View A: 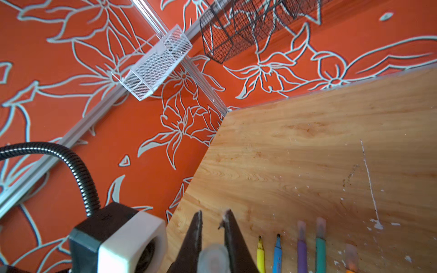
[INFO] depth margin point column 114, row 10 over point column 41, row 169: 15.5 cm
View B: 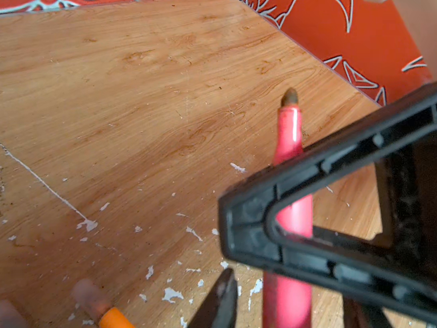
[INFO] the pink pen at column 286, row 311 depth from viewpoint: 8.5 cm
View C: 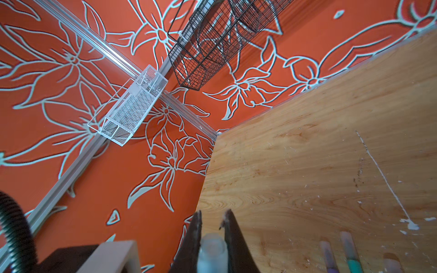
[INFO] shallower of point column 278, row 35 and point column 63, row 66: point column 278, row 35
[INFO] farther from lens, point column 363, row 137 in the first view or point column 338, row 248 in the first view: point column 363, row 137 in the first view
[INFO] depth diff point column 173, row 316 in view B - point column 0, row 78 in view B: -12.7 cm
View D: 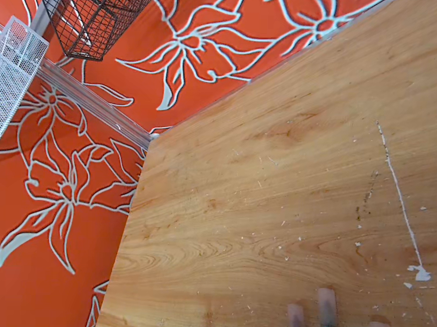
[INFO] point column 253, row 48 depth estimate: 64.9 cm
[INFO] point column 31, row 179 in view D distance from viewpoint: 63.5 cm
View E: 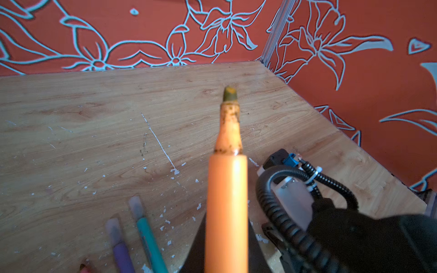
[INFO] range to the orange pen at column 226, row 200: 5.0 cm
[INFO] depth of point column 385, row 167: 51.6 cm
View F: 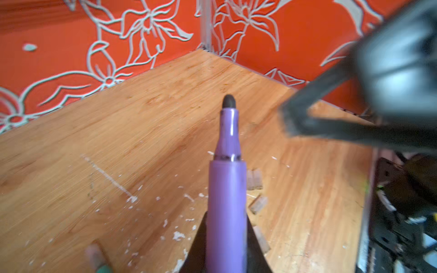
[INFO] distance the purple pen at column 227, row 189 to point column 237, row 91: 48.3 cm
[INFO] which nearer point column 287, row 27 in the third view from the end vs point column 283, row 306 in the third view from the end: point column 283, row 306 in the third view from the end
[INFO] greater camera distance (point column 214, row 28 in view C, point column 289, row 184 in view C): point column 214, row 28 in view C
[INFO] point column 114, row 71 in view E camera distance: 44.5 cm
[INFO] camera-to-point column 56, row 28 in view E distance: 36.4 cm
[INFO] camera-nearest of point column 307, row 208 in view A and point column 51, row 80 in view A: point column 307, row 208 in view A
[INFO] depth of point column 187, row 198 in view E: 27.4 cm
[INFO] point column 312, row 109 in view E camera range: 57.5 cm
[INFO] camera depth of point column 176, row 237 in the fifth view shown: 23.5 cm
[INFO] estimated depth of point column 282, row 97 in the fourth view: 58.2 cm
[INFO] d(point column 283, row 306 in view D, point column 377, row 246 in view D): 11.4 cm
